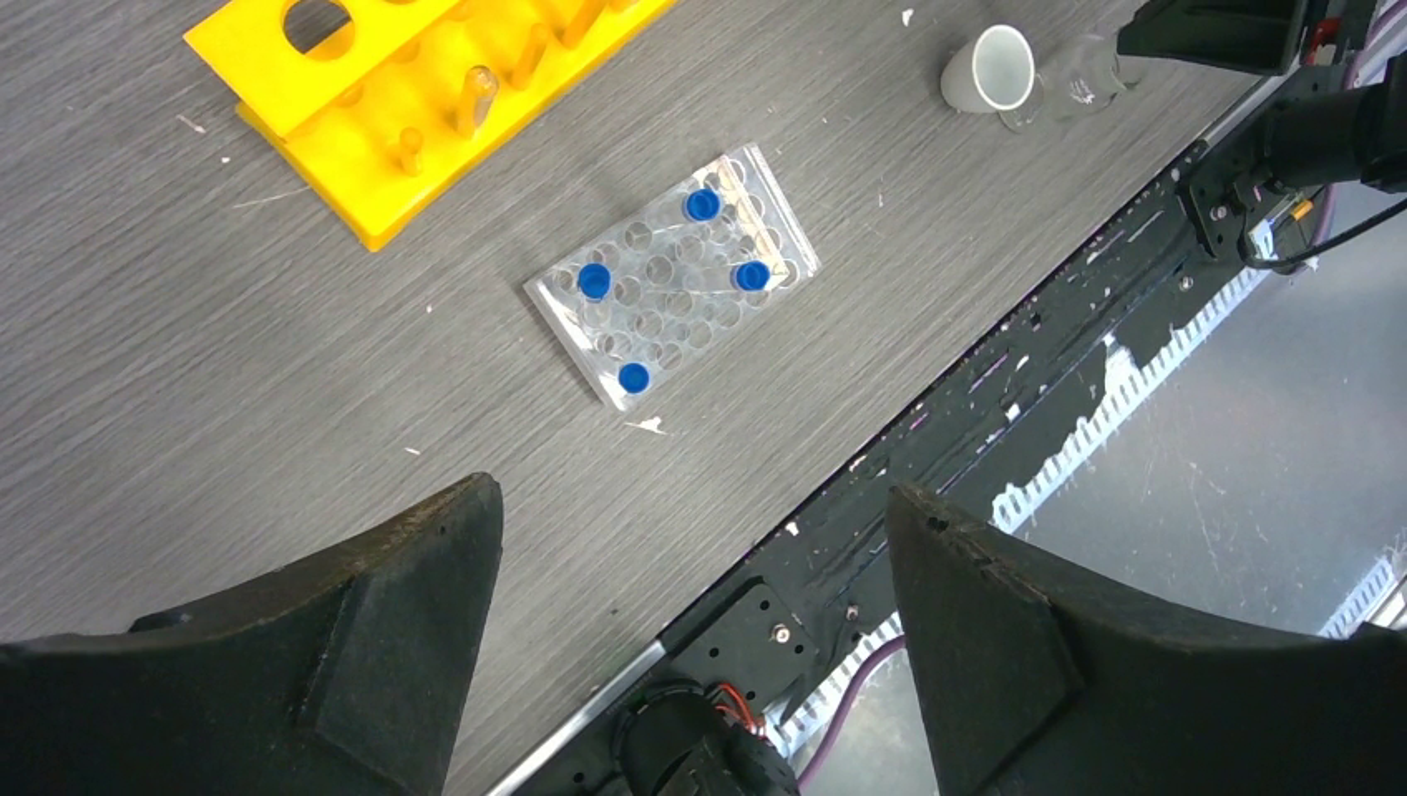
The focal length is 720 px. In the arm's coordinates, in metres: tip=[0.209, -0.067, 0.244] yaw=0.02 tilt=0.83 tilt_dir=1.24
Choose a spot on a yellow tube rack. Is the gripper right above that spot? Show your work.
Yellow tube rack: at (384, 108)
Where the gripper would land: (540, 390)
Gap right in the picture ≈ -0.066 m
Gap up in the picture ≈ 0.128 m
Picture right, in the arm's axes = (cos(yaw), sin(yaw)) = (cos(0.02), sin(0.02)) = (1.000, 0.020)
Picture up, in the arm's axes = (-sin(yaw), cos(yaw)) = (-0.020, 1.000)
Move = gap right × picture right + gap up × picture up = -0.066 × (1.000, 0.020) + 0.128 × (-0.020, 1.000) = (-0.069, 0.127) m
Goal = tip + move = (0.209, -0.067) + (-0.069, 0.127) = (0.140, 0.060) m
Length of the move = √((-0.069)² + 0.127²) = 0.145 m
Lined up (within 0.02 m)? 0.145 ≥ 0.02, so no
